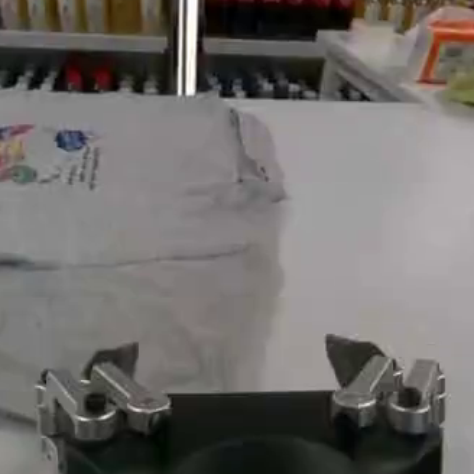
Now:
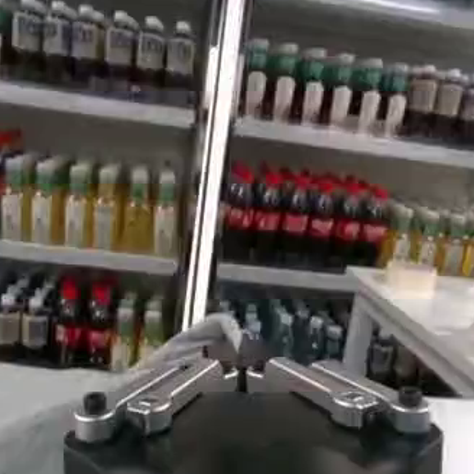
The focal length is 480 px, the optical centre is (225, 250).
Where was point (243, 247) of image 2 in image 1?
[226, 21]
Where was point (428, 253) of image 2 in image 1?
[396, 15]
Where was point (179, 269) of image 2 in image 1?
[169, 46]
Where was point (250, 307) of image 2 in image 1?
[236, 80]
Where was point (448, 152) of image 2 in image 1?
out of view
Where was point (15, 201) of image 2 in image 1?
out of view
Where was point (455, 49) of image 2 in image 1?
out of view
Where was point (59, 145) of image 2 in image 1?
out of view
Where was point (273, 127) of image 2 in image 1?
out of view
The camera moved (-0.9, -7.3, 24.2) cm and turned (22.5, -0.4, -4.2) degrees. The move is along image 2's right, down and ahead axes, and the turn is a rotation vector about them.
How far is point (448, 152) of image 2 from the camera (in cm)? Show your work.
In image 1: out of view, so can't triangulate
Estimated depth ≈ 121.9 cm
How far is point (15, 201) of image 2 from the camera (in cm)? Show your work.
In image 1: out of view, so can't triangulate
Estimated depth ≈ 112.6 cm
